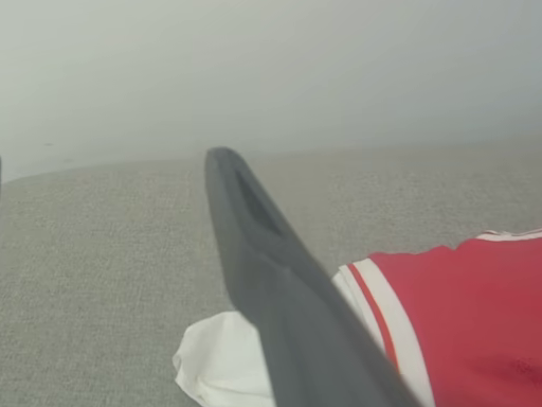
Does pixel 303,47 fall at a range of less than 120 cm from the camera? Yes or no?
yes

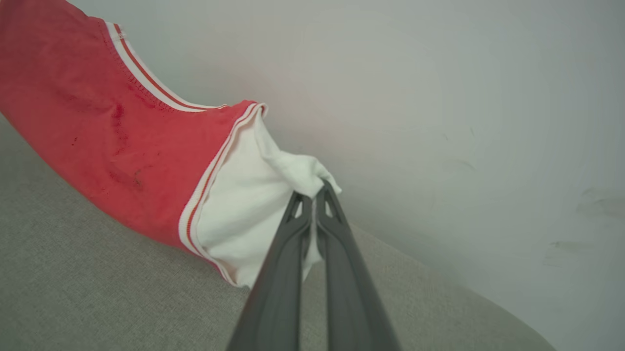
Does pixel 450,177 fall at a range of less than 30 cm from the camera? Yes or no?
no

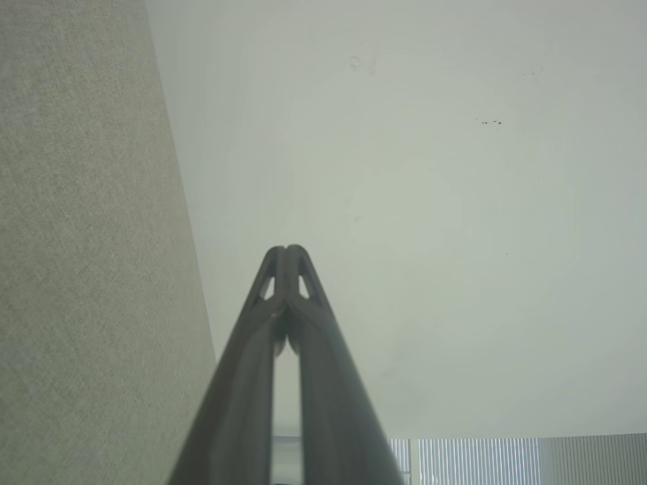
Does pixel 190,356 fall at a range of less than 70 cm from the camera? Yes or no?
yes

